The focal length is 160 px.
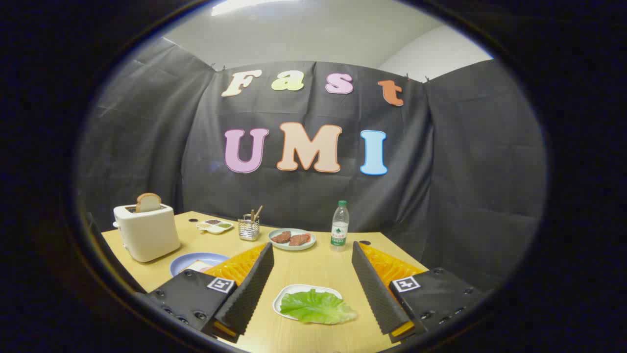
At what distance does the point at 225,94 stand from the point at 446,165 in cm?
170.2

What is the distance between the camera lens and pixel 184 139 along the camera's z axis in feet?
2.69

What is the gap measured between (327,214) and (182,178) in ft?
3.56

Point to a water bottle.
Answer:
(339,226)

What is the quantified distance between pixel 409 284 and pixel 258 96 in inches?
49.27

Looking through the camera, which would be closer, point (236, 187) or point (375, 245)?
point (375, 245)

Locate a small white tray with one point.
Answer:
(277, 303)

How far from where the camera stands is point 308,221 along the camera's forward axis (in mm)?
959

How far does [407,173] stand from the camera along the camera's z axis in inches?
35.38

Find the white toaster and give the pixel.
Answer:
[147, 232]

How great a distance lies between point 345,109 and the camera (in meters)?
0.94

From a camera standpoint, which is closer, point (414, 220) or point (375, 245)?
point (375, 245)

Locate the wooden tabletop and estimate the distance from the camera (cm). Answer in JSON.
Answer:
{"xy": [313, 267], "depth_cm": 46.0}

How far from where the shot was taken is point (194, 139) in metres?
0.88

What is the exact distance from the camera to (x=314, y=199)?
95.6 centimetres

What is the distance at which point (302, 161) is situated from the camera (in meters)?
0.94

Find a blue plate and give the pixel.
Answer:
[183,262]

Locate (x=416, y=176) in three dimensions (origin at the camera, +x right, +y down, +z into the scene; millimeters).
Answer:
(628, -44, 900)

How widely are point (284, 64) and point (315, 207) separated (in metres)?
1.29

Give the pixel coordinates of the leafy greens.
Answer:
[317, 307]

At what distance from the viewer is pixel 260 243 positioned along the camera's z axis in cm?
60.6

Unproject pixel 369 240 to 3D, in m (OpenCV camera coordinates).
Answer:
(0.240, 0.317, 0.691)
